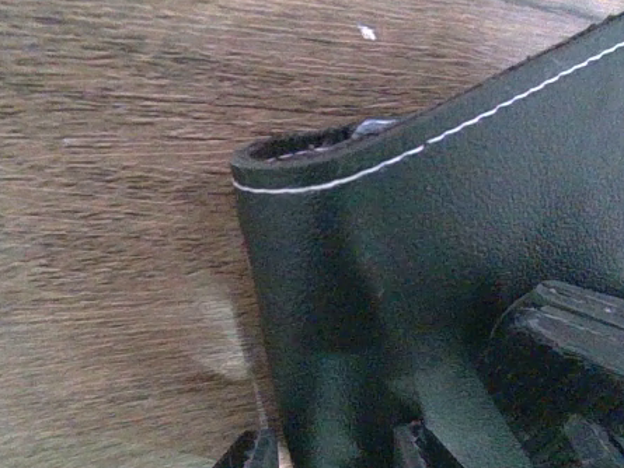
- Quick check: how far is the point at (x=563, y=98) from the point at (x=453, y=390), in millimetres? Don't use digits.
- Forty-eight millimetres
- Distance of the point at (x=379, y=147) relative to the point at (x=460, y=254), in millimetres? Don't use digits.
- Twenty-two millimetres
- How far is the point at (x=453, y=390) from where the picture was taken, in millimetres? Don't use digits.
- Eighty-nine millimetres
- Camera-to-point at (x=460, y=254) range, in millimetres? Don't use digits.
- Eighty millimetres
- What is the distance between the camera and the point at (x=379, y=147), in millimetres? Don't use digits.
- Sixty-nine millimetres
- If you stretched a string from the point at (x=534, y=310) straight to the point at (x=118, y=283), how long would it be, in millimetres? Don't use digits.
- Sixty millimetres
- Is the point at (x=39, y=44) nearer than 100 millimetres to the camera or not?
- Yes
- How far does the camera sit from the point at (x=118, y=283), in millimetres? Don't use digits.
- Seventy-nine millimetres
